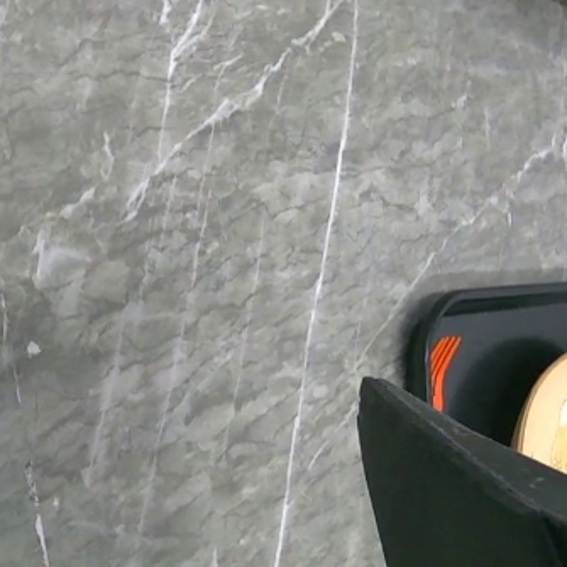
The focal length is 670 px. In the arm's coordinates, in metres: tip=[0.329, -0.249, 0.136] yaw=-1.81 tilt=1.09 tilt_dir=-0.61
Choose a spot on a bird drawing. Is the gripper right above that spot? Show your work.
Bird drawing: at (562, 454)
Where the gripper would land: (1, 379)
Gap right in the image ≈ 0.378 m
Gap up in the image ≈ -0.049 m
Image right, in the arm's axes = (cos(yaw), sin(yaw)) = (cos(-1.81), sin(-1.81)) = (-0.237, -0.972)
Image up, in the arm's axes = (-sin(yaw), cos(yaw)) = (0.972, -0.237)
Move = gap right × image right + gap up × image up = 0.378 × (-0.237, -0.972) + (-0.049) × (0.972, -0.237) = (-0.137, -0.356) m
Goal = tip + move = (0.329, -0.249) + (-0.137, -0.356) = (0.192, -0.605) m
Length of the move = √((-0.137)² + (-0.356)²) = 0.381 m
Lined up (within 0.02 m)? 0.381 ≥ 0.02, so no
